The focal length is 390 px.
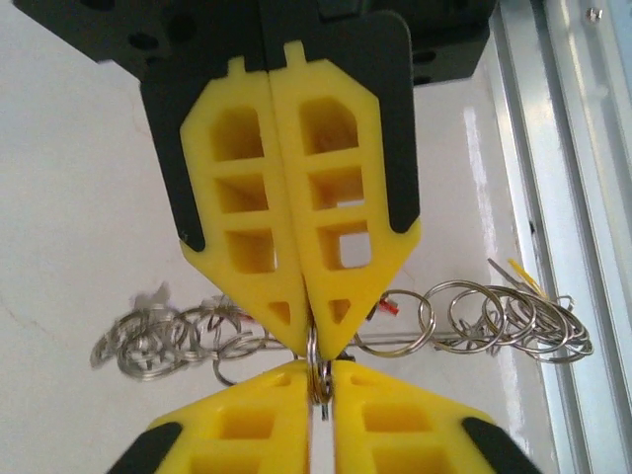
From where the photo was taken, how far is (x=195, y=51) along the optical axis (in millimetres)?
76

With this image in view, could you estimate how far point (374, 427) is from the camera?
7.2 cm

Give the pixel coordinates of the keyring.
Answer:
(395,347)

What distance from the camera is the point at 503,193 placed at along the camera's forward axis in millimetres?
262

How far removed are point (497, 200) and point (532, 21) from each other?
0.446 feet

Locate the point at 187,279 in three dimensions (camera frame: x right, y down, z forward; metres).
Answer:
(-0.092, 0.031, 0.277)

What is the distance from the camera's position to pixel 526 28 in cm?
27.6

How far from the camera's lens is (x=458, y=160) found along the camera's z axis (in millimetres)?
268

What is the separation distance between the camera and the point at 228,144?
0.084 meters

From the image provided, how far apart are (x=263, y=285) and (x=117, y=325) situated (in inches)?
9.19

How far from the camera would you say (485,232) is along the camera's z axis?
0.259m

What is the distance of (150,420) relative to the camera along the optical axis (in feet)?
0.871

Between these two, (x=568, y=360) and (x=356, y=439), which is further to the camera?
(x=568, y=360)

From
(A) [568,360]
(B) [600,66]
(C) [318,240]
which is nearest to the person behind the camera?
(C) [318,240]

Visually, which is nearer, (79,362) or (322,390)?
(322,390)

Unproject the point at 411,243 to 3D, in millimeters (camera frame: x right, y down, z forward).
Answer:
(19, 1, 78)

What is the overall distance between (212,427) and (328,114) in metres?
0.061

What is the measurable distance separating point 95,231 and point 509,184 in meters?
0.300
